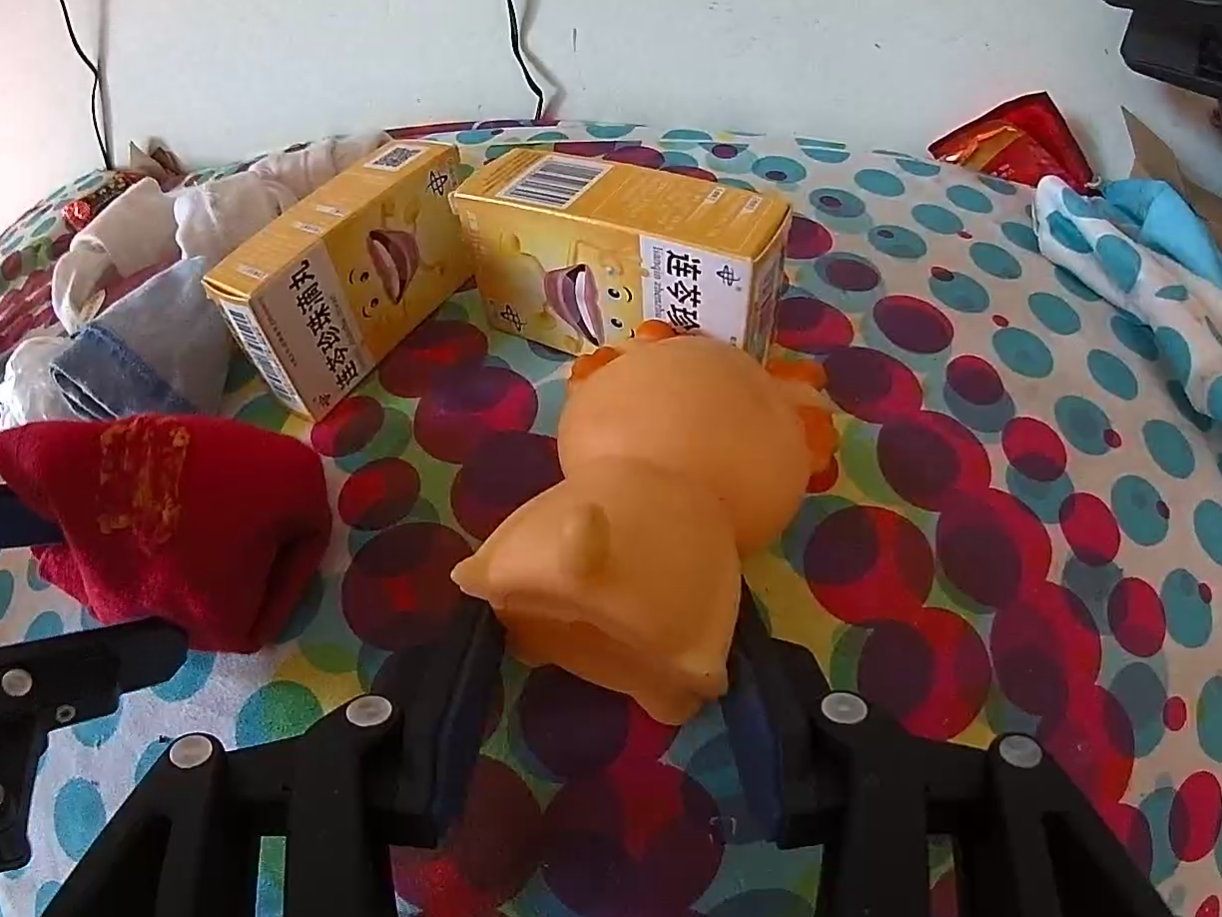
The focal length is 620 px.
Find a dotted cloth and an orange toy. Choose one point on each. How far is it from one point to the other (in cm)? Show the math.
Dotted cloth: at (1030, 541), depth ≈ 12.5 cm
Orange toy: at (692, 451), depth ≈ 10.0 cm
Offset across the image ≈ 9.5 cm
Depth offset = 12.5 − 10.0 = 2.5 cm
Straight-line distance = √(offset across the image² + depth offset²) = √(9.5² + 2.5²) = 9.8 cm
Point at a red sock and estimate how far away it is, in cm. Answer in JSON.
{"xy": [198, 523], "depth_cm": 10.4}
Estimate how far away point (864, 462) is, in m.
0.145
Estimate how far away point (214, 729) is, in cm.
11.1
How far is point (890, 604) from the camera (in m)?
0.121
